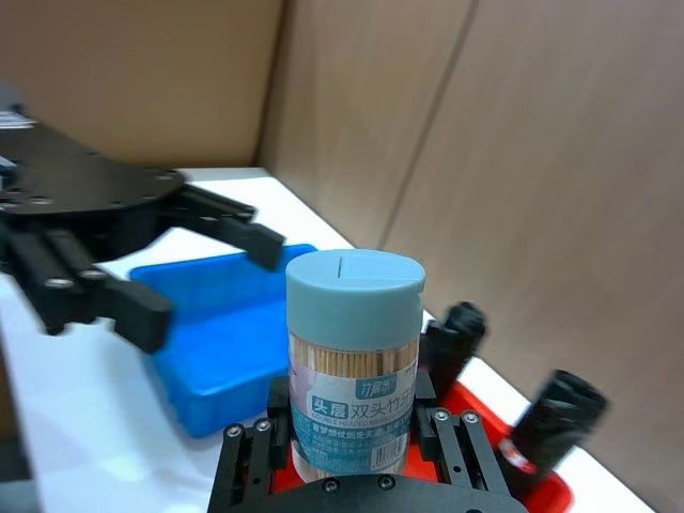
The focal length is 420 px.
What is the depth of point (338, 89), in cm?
71.2
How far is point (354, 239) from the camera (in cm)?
74.3
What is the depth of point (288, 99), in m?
0.813
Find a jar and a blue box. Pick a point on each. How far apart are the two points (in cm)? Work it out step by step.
Jar: at (355, 309), depth ≈ 11.9 cm
Blue box: at (219, 360), depth ≈ 45.4 cm
Offset in the image plane ≈ 16.6 cm
Depth offset = 45.4 - 11.9 = 33.5 cm
Distance = √(offset in the image plane² + depth offset²) = √(16.6² + 33.5²) = 37.4 cm
